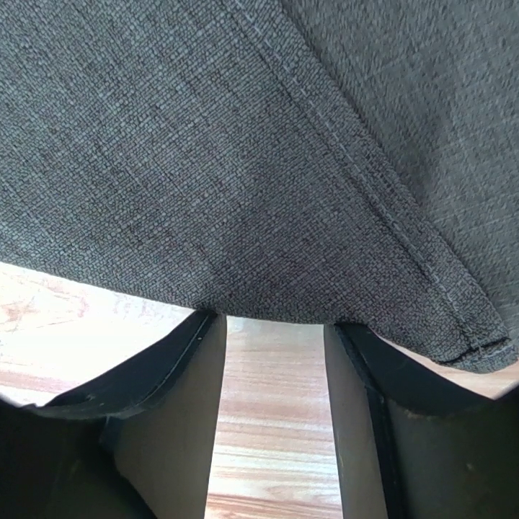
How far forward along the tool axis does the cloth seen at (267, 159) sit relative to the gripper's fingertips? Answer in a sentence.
Looking down the gripper's axis, the fingertips are behind the cloth seen at (267, 159) by 1.0 cm.
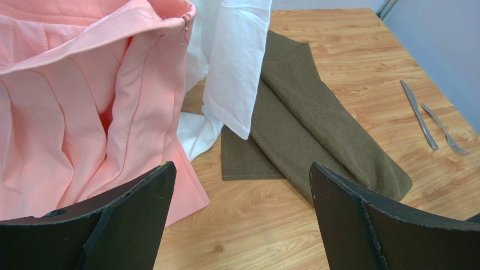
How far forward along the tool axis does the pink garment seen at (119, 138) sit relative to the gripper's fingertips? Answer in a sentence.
Looking down the gripper's axis, the fingertips are behind the pink garment seen at (119, 138) by 11.5 cm.
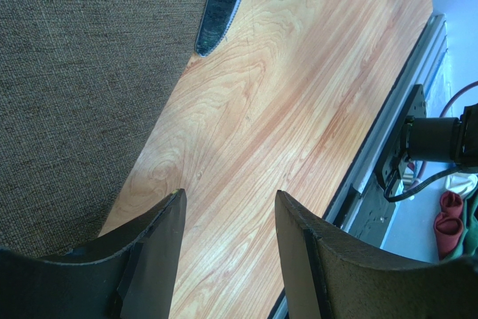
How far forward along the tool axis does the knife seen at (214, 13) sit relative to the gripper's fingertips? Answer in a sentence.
Looking down the gripper's axis, the fingertips are behind the knife seen at (214, 13) by 9.9 cm.
